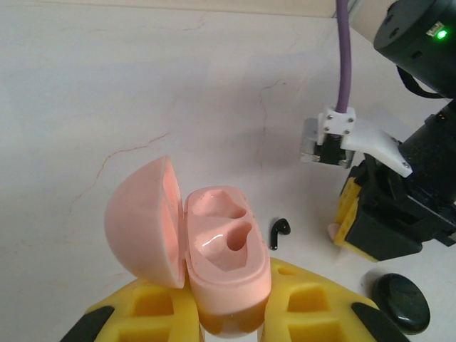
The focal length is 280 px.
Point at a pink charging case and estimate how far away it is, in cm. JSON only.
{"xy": [155, 238], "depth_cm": 6.5}
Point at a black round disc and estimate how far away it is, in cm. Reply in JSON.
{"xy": [396, 296], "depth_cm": 23.7}
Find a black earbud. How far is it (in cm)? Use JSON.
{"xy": [281, 227], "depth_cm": 25.9}
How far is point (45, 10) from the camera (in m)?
0.38
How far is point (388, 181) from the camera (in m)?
0.21
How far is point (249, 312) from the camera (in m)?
0.07
